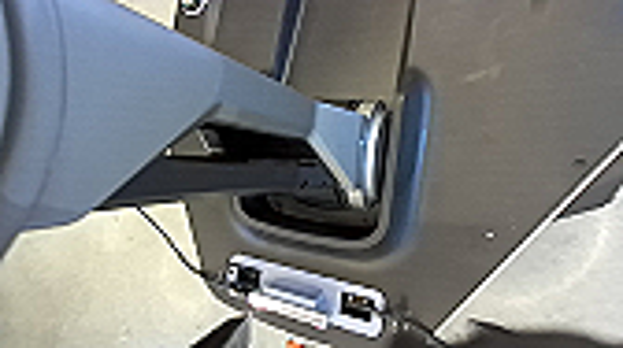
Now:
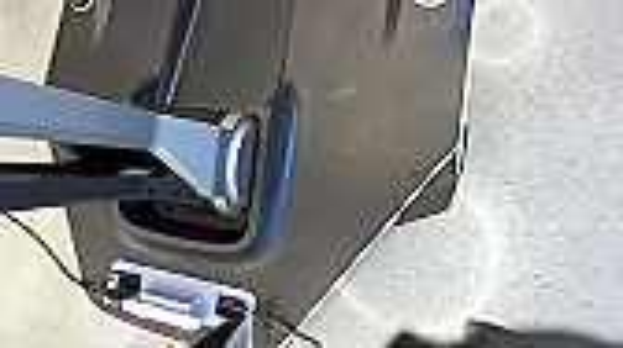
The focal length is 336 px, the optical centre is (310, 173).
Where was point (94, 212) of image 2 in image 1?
[213, 207]
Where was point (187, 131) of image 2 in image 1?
[339, 119]
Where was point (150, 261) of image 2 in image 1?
[269, 255]
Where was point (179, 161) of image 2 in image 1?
[330, 150]
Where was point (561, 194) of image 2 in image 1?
out of view
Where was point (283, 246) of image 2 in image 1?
[417, 243]
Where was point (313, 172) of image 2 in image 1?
[449, 163]
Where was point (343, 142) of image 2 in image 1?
[484, 129]
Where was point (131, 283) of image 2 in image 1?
[250, 276]
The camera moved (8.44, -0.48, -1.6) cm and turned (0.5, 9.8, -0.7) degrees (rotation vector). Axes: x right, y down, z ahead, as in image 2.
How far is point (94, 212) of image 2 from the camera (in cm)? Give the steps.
Match in image 1: (213, 207)
Lens distortion: small
Corrected for the turn = (213, 207) rotated by (-0.5, -9.8, 0.7) degrees = (146, 211)
Disparity in x = 146 - 94 = 52 px
Pixels from centre = 146 - 310 = -164 px
Depth = (focal length * move right - pixels from centre * move ahead) / disparity = (336 * 8.44 - (-164) * (-1.6)) / 52 = (2835.84 - 262.4) / 52 = 2573.44 / 52 = 49.5 cm
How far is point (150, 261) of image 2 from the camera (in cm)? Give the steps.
Match in image 1: (269, 255)
Lens distortion: small
Corrected for the turn = (269, 255) rotated by (-0.5, -9.8, 0.7) degrees = (208, 260)
Disparity in x = 208 - 150 = 58 px
Pixels from centre = 208 - 310 = -102 px
Depth = (focal length * move right - pixels from centre * move ahead) / disparity = (336 * 8.44 - (-102) * (-1.6)) / 58 = (2835.84 - 163.2) / 58 = 2672.64 / 58 = 46.1 cm
